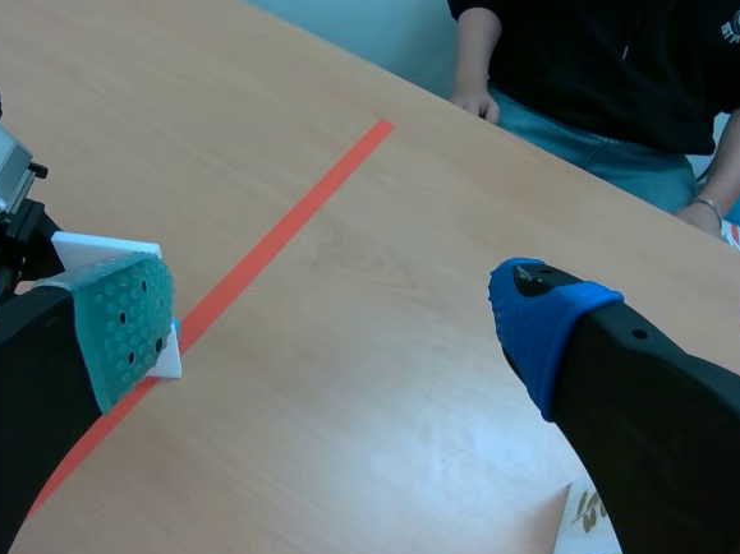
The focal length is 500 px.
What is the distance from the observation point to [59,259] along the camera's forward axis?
279 mm

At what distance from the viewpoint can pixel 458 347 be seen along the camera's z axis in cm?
41.7

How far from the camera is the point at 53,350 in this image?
0.288 feet

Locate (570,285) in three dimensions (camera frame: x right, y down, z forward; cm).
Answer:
(4.0, 0.2, 9.9)

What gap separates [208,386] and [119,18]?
487 millimetres

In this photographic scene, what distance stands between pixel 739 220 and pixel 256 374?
67.85 inches

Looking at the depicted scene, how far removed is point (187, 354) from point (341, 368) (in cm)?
11.4

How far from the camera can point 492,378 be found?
40.7cm

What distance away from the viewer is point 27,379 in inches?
3.22

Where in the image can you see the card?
[106, 249]

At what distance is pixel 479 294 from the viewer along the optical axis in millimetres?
453

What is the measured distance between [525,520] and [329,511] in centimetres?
13.7

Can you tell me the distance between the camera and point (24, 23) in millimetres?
549

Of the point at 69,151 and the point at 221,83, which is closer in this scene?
the point at 69,151

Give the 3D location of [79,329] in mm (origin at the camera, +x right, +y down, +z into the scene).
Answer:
(-55, 10, 95)

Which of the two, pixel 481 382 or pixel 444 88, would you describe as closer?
pixel 481 382

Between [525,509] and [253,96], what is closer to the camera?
[525,509]

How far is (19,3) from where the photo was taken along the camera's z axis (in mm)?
569
